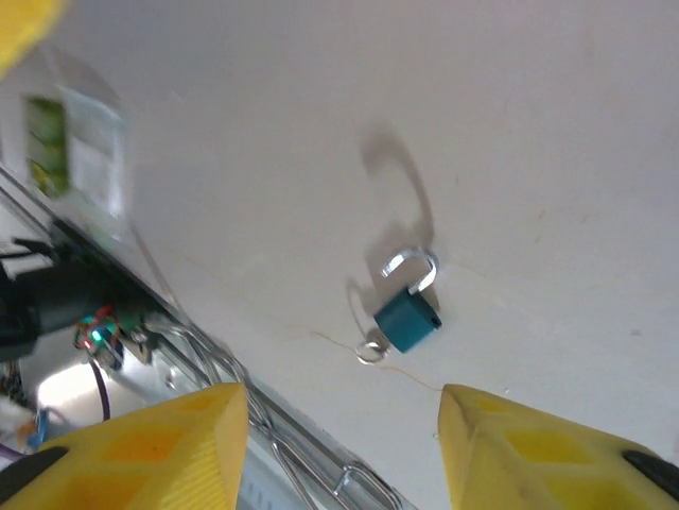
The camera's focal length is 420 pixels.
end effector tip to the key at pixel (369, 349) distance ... 13cm
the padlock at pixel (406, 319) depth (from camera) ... 20cm
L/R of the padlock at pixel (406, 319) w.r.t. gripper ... right
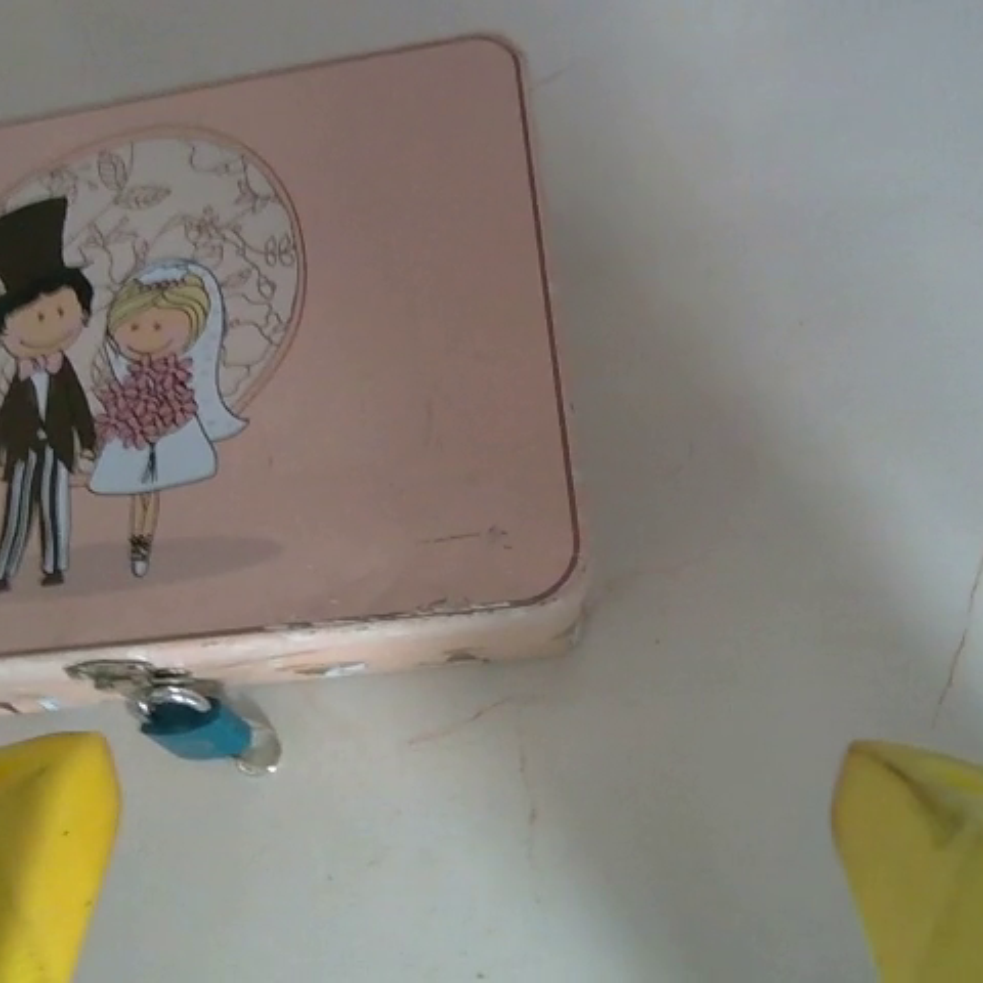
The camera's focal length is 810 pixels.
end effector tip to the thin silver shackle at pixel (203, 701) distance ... 16cm
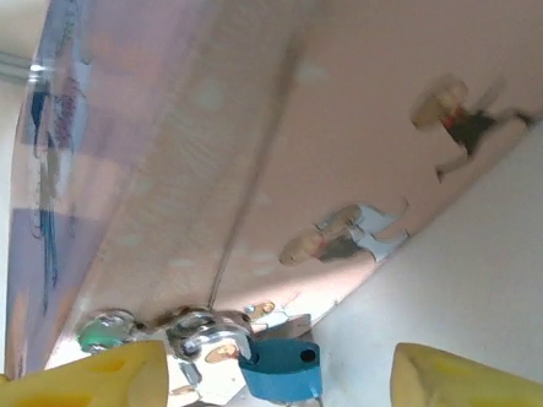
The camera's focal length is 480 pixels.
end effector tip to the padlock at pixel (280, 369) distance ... 5cm
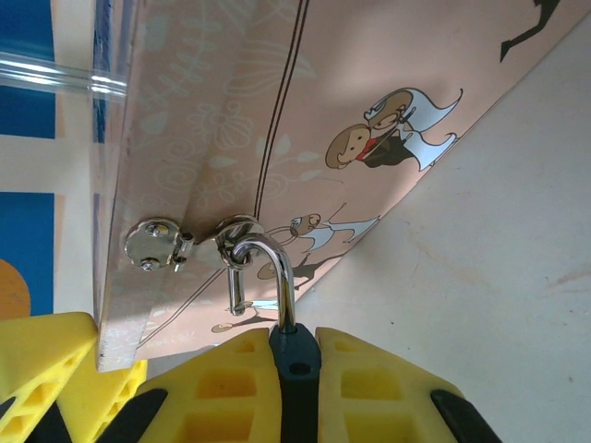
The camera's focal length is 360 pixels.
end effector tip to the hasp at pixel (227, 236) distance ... 4cm
